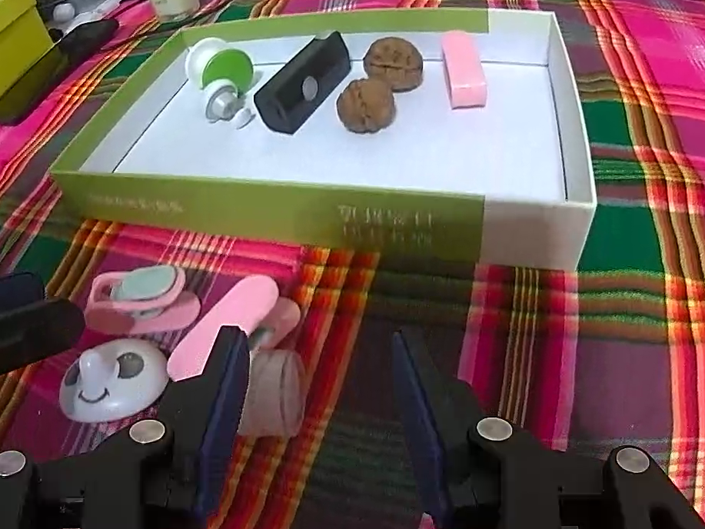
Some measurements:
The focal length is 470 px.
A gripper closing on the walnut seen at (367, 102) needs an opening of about 27 mm.
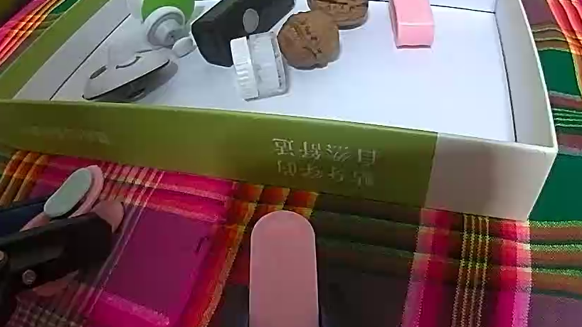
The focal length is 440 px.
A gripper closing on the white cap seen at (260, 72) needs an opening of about 20 mm.
